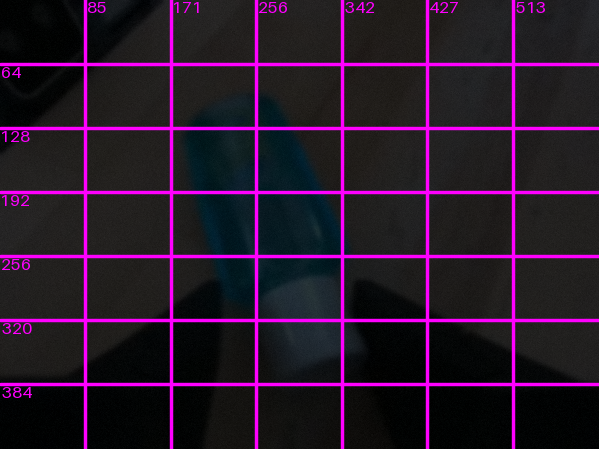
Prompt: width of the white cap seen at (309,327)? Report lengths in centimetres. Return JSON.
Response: {"estimate_cm": 2.2}

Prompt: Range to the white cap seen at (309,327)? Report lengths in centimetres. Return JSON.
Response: {"estimate_cm": 9.1}

